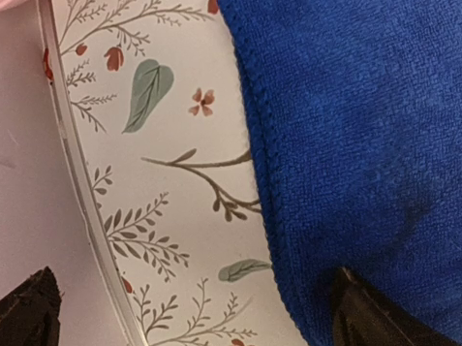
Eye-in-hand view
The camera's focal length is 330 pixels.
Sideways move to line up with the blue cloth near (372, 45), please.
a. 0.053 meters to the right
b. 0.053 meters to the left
a. 0.053 meters to the right
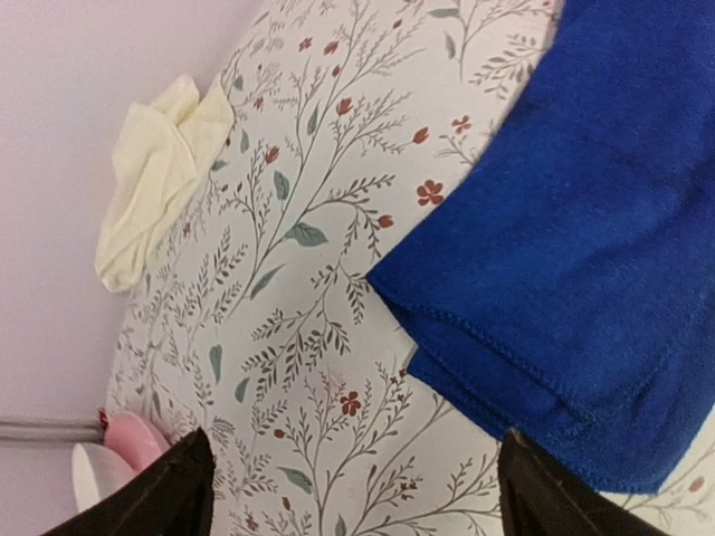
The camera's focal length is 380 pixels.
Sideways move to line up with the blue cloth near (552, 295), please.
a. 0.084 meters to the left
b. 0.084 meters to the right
b. 0.084 meters to the right
